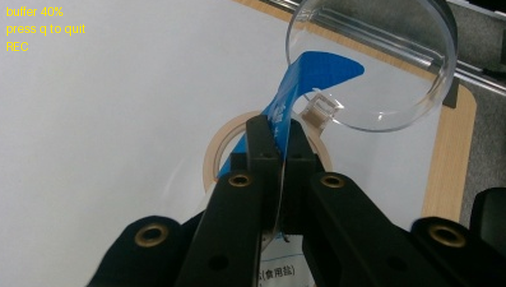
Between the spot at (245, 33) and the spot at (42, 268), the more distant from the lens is the spot at (245, 33).
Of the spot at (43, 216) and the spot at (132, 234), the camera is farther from the spot at (43, 216).
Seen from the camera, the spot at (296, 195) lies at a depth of 3.5 inches.
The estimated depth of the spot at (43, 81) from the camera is 10.6 inches.
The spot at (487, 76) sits 43.4 inches from the camera.
